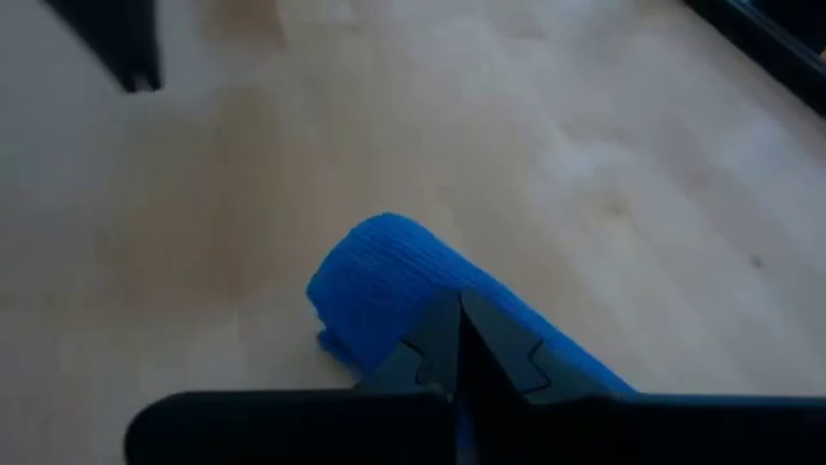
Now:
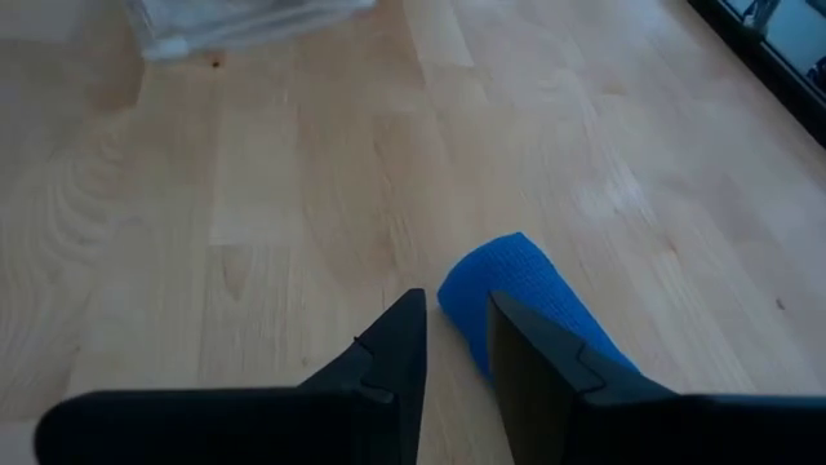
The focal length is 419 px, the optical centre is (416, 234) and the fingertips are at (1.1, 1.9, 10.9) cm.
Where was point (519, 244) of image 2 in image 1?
[391, 226]
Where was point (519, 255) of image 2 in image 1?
[394, 237]
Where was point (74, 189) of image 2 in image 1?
out of view
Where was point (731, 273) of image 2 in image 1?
[693, 231]
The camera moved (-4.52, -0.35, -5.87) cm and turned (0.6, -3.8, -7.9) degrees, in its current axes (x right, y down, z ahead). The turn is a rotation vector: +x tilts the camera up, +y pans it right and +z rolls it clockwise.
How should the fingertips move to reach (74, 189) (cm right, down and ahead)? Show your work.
Match in image 1: out of view, so can't triangulate
Depth ≈ 19.4 cm
Right of the camera ≈ -16.1 cm
Down from the camera ≈ -2.1 cm
Offset = (right, down, depth) − fingertips = (-16.1, -2.1, 19.4) − (1.1, 1.9, 10.9) = (-17.2, -4.0, 8.5) cm
Is that point where the fingertips would close? no
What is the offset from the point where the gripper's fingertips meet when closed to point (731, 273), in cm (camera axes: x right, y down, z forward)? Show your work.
Match in image 1: (693, 231)
Lens distortion: small
Without the rotation = (693, 231) rotated by (-0.6, 3.8, 7.9) degrees = (732, 277)
Shift in y = 277 − 273 = 4 px, too small to triangulate
Depth ≈ 24.8 cm
Right of the camera ≈ 18.9 cm
Down from the camera ≈ 2.3 cm
Offset = (right, down, depth) − fingertips = (18.9, 2.3, 24.8) − (1.1, 1.9, 10.9) = (17.8, 0.4, 13.9) cm
Is that point where the fingertips would close? no
